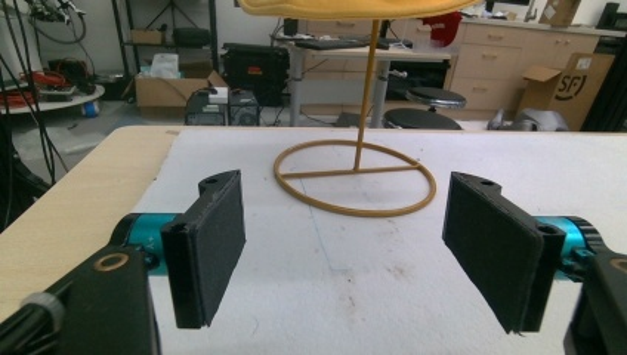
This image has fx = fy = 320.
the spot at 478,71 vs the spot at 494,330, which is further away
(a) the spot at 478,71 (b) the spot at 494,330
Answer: a
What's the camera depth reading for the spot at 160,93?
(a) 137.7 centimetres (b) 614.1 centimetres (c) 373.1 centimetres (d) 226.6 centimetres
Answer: d
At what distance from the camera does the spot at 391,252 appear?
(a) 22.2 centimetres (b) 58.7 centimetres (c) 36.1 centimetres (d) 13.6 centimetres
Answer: a
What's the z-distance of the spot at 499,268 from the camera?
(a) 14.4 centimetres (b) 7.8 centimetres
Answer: b
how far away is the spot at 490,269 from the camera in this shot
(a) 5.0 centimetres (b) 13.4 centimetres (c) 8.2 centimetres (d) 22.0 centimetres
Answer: c
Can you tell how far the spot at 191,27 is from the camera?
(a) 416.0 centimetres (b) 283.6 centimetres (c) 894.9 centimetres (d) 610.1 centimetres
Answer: b
